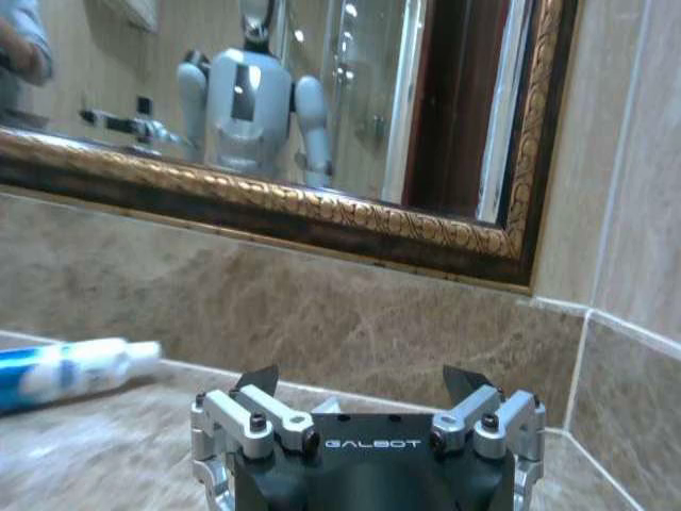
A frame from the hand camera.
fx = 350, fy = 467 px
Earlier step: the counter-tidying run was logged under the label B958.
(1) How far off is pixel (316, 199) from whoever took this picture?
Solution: 15.4 in
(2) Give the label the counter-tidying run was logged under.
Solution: B958
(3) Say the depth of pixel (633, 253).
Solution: 15.3 in
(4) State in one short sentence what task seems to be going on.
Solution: A robot seems to be working at a bathroom counter, perhaps to handle or tidy toiletries.
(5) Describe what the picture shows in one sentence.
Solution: A robot gripper is held over a marble-look bathroom counter with a blue and white tube on the left, below a framed mirror reflecting a white humanoid robot and part of a person.
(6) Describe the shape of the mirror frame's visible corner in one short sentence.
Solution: The frame's visible corner is angular, where two straight sides meet.
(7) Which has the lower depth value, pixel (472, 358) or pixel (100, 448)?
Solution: pixel (100, 448)
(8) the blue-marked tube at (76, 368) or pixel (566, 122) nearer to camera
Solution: the blue-marked tube at (76, 368)
